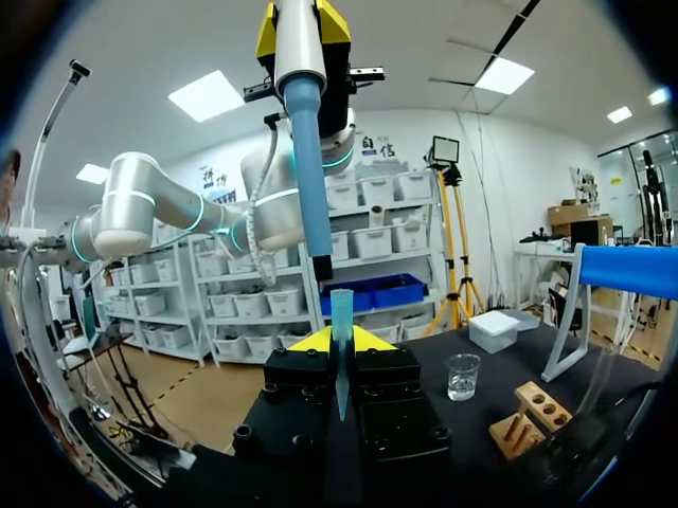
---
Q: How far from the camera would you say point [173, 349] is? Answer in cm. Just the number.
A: 191
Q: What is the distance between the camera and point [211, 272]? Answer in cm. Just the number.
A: 186
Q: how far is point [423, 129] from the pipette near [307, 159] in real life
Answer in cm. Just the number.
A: 275
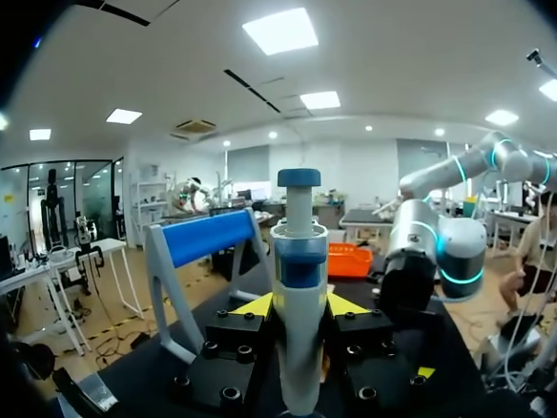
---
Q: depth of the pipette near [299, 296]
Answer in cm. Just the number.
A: 9
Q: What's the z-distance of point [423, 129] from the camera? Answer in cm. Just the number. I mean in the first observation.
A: 228
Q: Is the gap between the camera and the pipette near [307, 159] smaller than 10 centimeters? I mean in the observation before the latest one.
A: yes
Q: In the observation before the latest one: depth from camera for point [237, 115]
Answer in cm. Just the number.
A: 196
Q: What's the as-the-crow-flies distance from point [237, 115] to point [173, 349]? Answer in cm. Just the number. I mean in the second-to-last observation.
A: 284
